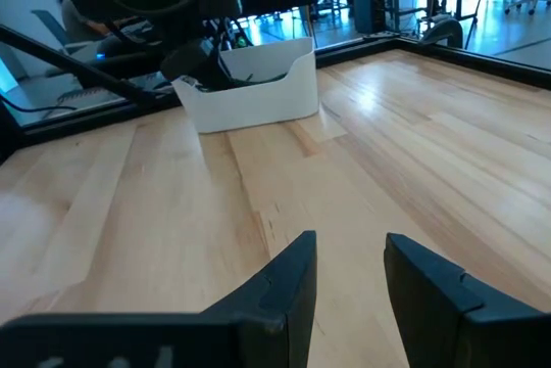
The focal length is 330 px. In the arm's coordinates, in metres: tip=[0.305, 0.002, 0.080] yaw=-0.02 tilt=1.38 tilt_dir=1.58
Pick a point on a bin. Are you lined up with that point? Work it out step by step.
Bin: at (256, 90)
Where the gripper would land if it went straight down: below the picture
Error right in the picture ≈ -0.103 m
Error up in the picture ≈ 0.343 m
Picture right, in the arm's axes = (cos(yaw), sin(yaw)) = (cos(-0.02), sin(-0.02)) = (1.000, -0.020)
Picture up, in the arm's axes = (-sin(yaw), cos(yaw)) = (0.020, 1.000)
Move = error right × picture right + error up × picture up = -0.103 × (1.000, -0.020) + 0.343 × (0.020, 1.000) = (-0.096, 0.345) m
Target = tip + move = (0.305, 0.002) + (-0.096, 0.345) = (0.209, 0.347) m
Distance to move = √((-0.096)² + 0.345²) = 0.358 m
Lined up (within 0.02 m)? 0.358 ≥ 0.02, so no
